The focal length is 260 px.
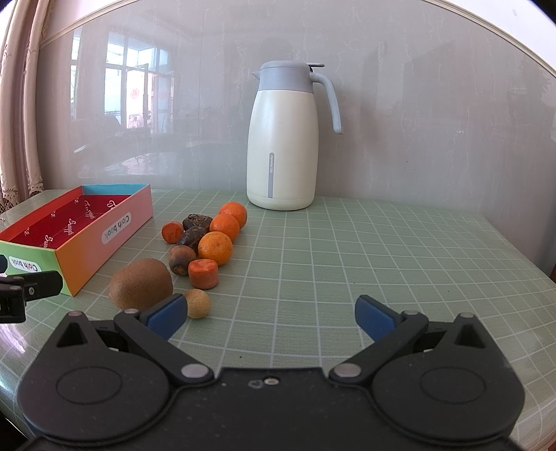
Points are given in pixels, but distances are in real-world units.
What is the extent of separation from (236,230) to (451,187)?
0.528 m

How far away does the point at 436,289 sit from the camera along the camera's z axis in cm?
25.4

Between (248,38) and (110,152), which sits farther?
(110,152)

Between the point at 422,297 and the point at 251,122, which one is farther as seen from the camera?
the point at 251,122

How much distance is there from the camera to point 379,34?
395mm

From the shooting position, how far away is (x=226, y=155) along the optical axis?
0.552 meters

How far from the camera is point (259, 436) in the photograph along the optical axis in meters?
0.037

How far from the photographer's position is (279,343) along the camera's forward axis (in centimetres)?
19.4

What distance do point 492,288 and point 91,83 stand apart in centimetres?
96.1

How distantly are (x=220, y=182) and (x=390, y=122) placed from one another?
0.405 meters

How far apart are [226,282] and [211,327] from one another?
0.218ft

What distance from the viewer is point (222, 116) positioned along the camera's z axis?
0.517 metres

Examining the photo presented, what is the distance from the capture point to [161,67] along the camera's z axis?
473 mm

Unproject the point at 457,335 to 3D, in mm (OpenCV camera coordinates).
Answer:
(61, 33, 64)

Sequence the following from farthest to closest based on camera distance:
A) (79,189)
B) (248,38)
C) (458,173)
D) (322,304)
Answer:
(458,173), (248,38), (79,189), (322,304)

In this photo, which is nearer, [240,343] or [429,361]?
[429,361]

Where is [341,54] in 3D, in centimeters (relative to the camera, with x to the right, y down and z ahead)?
(14.4, -38.1, 43.1)

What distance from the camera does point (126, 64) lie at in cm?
46.8

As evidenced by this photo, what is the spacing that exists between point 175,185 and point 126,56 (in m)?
0.382

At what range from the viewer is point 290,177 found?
0.425 metres

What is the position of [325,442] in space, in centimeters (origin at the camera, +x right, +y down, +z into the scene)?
(1.0, 3.7, 3.5)

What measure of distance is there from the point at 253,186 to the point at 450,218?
428mm

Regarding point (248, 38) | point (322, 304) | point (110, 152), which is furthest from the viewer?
point (110, 152)
